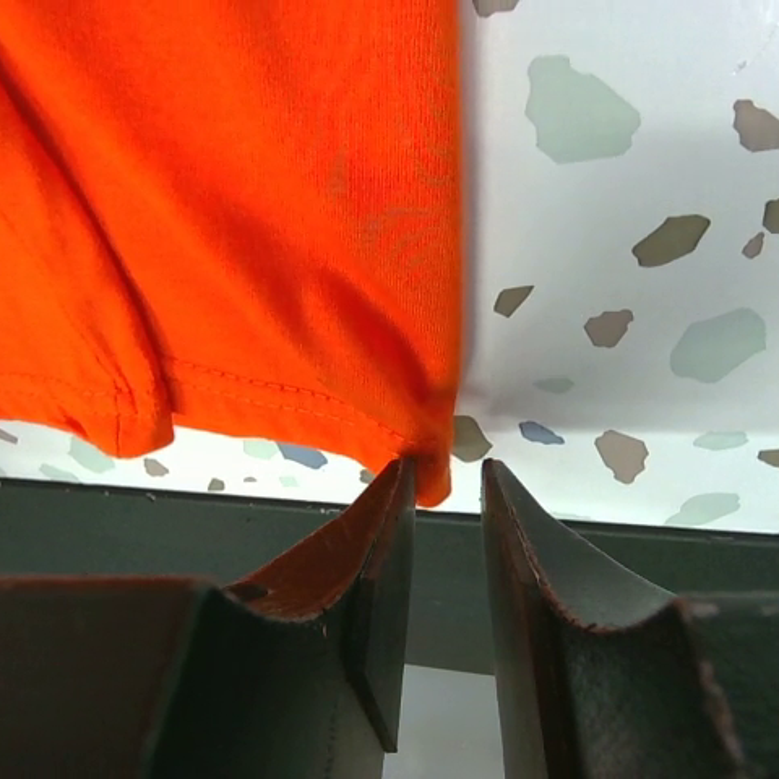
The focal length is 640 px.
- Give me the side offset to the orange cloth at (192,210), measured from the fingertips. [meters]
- Left 0.049 m.
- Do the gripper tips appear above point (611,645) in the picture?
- Yes.
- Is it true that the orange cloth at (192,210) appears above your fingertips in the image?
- Yes.
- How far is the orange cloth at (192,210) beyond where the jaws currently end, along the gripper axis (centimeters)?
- 2.4 cm.
